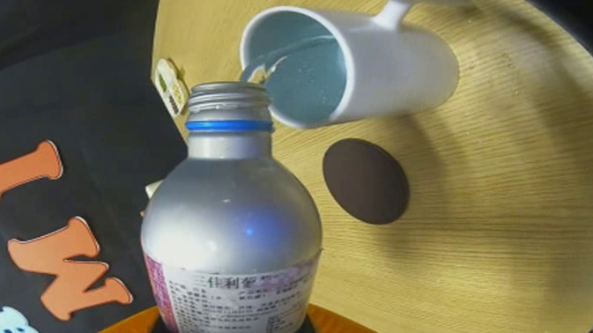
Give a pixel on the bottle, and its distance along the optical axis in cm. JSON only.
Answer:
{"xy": [229, 231], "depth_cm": 7.3}

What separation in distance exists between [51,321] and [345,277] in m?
0.720

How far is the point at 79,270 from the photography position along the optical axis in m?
0.490

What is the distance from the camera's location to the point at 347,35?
93 mm

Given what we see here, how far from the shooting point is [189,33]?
35.1cm

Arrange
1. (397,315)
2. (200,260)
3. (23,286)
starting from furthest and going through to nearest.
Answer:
1. (23,286)
2. (397,315)
3. (200,260)

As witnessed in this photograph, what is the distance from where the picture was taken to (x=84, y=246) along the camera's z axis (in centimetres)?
50.8

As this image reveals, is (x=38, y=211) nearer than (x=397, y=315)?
No

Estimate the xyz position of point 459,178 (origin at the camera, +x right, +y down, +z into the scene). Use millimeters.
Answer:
(102, 4, 158)

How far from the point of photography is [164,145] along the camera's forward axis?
25.34 inches

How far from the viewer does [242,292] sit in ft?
0.243

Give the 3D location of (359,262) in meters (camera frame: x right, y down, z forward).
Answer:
(0.067, 0.104, 0.267)

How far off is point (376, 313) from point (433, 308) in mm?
87

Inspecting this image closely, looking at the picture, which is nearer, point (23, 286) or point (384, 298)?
point (384, 298)

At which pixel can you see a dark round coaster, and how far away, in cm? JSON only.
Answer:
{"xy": [366, 180], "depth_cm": 22.4}

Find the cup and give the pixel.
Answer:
(358, 67)

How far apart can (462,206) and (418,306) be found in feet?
0.402

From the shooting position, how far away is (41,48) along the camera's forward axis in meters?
0.468

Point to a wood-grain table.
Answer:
(517, 231)

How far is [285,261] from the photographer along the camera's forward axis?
78 millimetres

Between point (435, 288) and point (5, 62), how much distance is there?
966 mm
